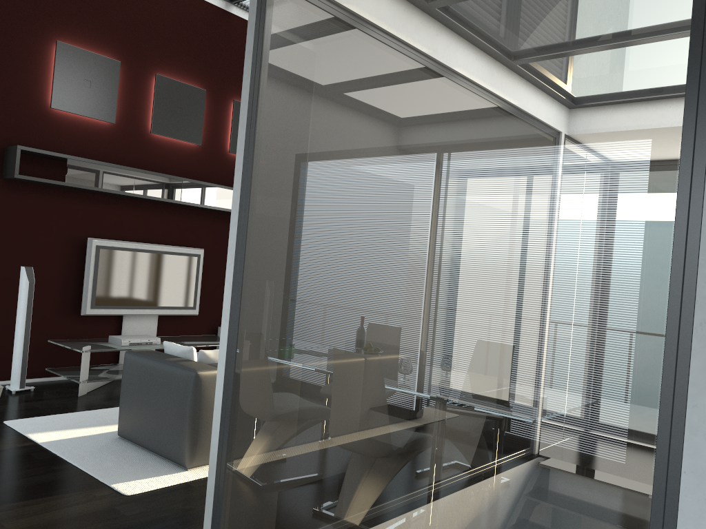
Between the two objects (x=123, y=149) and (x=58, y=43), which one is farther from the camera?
(x=123, y=149)

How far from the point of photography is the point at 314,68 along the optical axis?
2.36m

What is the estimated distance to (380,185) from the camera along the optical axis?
6.93 feet

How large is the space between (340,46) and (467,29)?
0.55 metres

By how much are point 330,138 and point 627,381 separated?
1.32 metres

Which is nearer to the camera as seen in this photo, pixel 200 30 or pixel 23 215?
pixel 23 215

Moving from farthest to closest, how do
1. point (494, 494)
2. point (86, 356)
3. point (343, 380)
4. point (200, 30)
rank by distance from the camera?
1. point (200, 30)
2. point (86, 356)
3. point (343, 380)
4. point (494, 494)

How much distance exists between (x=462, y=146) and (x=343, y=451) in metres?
1.12

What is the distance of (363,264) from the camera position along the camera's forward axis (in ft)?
7.02

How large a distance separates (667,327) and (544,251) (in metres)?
0.37

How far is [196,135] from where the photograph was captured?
7366 mm

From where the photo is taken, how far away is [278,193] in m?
2.45

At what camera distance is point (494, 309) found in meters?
1.80

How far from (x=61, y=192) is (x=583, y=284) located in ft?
19.4

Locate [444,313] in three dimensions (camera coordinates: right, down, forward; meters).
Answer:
(0.29, 0.15, 1.91)

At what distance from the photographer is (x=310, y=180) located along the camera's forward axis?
2.34m

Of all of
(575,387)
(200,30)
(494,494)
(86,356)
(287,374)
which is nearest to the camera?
(575,387)

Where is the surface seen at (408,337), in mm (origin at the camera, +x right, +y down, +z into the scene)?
(181, 238, 1998)

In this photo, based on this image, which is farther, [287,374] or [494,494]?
[287,374]

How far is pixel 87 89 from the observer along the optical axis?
634cm

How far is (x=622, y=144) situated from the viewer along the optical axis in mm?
1595

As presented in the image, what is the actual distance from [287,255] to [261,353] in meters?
0.41

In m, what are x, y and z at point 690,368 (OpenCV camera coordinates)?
(0.80, 0.25, 1.46)
